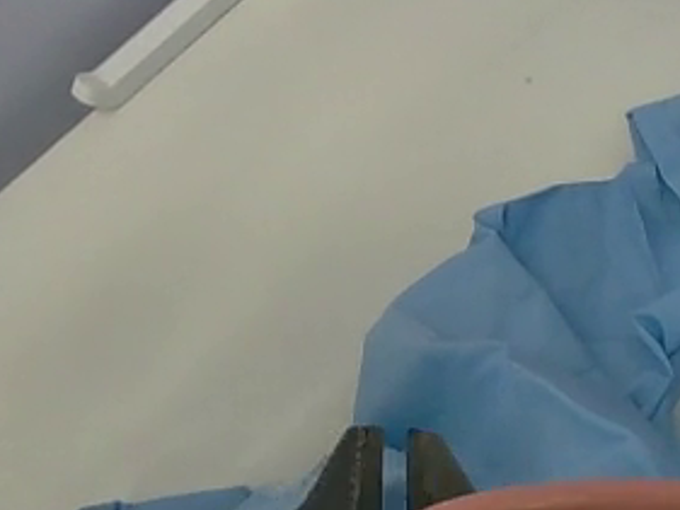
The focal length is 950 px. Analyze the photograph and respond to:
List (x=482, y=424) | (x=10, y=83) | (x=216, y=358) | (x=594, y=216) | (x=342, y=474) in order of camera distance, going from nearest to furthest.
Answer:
1. (x=342, y=474)
2. (x=482, y=424)
3. (x=594, y=216)
4. (x=216, y=358)
5. (x=10, y=83)

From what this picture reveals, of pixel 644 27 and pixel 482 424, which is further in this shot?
pixel 644 27

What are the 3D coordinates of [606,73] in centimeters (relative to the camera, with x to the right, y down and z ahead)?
(18.4, -12.5, 65.2)

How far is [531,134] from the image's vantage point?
0.647 m

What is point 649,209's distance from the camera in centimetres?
56.8

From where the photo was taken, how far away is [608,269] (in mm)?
550

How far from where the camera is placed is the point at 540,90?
66.2cm

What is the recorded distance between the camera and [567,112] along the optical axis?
2.123 ft

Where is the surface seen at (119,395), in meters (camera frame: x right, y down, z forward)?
(-0.148, 0.095, 0.645)

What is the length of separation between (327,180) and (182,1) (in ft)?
0.720

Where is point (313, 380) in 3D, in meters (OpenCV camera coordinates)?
(-0.016, 0.081, 0.605)

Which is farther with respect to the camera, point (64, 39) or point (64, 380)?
point (64, 39)

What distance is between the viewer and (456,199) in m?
0.639

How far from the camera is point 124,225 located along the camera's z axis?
2.351 feet

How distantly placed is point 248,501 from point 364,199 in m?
0.223

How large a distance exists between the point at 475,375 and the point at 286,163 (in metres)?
0.254

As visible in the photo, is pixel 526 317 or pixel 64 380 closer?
pixel 526 317

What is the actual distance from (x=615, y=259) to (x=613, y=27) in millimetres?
203

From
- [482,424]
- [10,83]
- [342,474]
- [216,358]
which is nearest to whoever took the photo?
[342,474]

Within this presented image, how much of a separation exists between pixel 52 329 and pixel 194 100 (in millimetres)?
209

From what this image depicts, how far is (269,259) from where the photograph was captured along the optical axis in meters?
0.661

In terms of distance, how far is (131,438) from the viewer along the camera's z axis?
62.6cm
